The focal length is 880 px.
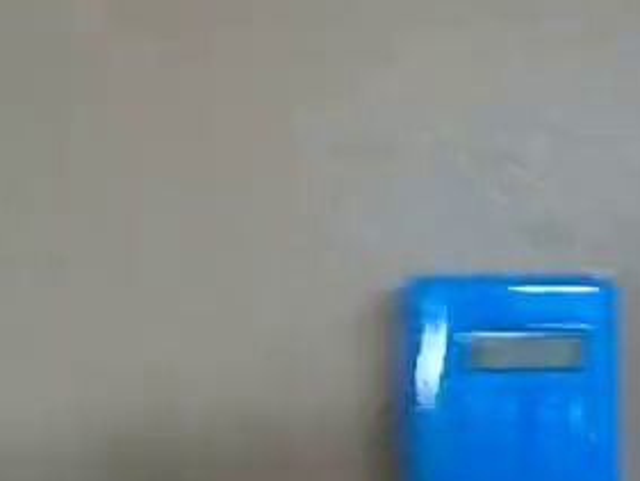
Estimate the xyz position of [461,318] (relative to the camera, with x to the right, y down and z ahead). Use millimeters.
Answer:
(37, 20, 226)

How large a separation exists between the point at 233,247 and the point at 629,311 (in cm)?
11.8

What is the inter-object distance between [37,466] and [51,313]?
0.044m

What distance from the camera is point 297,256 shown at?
260 mm

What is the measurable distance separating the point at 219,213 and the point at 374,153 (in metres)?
0.049

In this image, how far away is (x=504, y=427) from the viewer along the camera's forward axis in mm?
221

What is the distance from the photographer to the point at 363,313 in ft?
0.845

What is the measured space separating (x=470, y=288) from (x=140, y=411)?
10.3 cm

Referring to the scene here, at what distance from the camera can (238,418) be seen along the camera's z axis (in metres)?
0.257

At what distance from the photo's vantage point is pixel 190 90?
266mm

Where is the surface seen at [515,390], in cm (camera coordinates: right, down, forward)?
(5.0, 3.9, 22.2)

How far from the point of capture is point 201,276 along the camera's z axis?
0.261m

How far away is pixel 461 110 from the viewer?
261 millimetres

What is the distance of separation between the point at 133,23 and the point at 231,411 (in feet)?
0.388

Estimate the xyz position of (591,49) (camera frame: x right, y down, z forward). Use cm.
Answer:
(8.2, -5.8, 26.1)

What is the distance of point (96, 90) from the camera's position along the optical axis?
268 millimetres

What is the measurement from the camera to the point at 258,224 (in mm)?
262

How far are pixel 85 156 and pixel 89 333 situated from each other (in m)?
0.052
